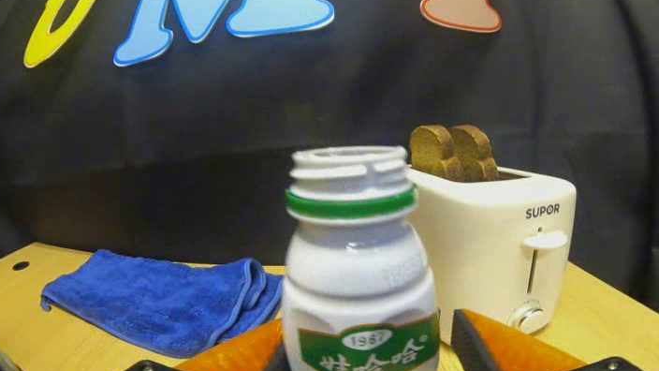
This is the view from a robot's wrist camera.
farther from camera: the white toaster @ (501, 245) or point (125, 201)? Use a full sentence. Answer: From the camera's viewpoint, the farther of the white toaster @ (501, 245) and point (125, 201) is point (125, 201).
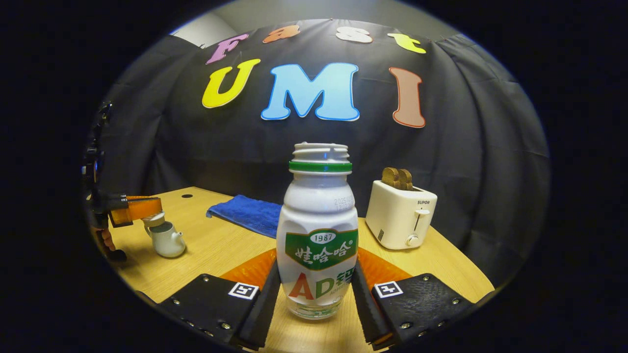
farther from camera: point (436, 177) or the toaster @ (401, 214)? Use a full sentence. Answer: From the camera's viewpoint, the farther of point (436, 177) and the toaster @ (401, 214) is point (436, 177).
